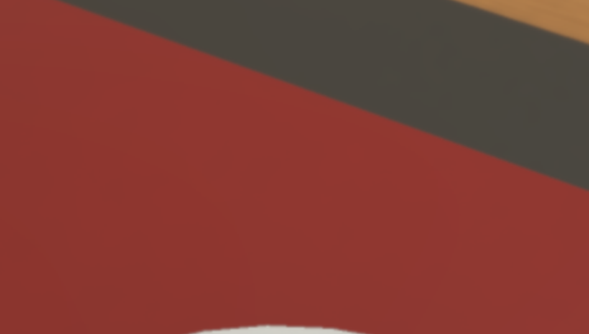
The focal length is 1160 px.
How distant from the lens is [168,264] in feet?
0.995

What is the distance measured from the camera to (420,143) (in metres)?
0.339

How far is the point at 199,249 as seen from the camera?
307 mm

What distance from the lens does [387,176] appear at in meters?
0.329

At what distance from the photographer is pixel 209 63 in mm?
366

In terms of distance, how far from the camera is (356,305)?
29.4 cm

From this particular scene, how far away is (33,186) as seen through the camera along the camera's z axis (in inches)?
12.75

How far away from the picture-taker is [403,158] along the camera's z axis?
33.5cm
